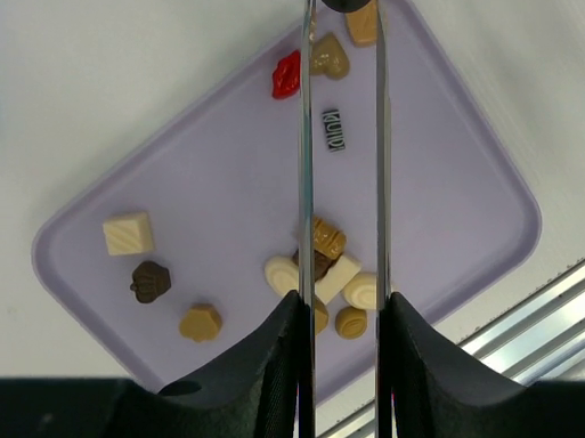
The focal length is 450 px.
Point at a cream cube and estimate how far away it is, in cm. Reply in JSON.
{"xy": [129, 236], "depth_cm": 29.3}
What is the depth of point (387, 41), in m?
0.29
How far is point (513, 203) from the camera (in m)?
0.32
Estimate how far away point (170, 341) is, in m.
0.33
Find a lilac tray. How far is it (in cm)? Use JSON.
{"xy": [214, 180], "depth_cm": 30.3}
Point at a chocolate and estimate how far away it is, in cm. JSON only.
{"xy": [152, 277], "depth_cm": 30.0}
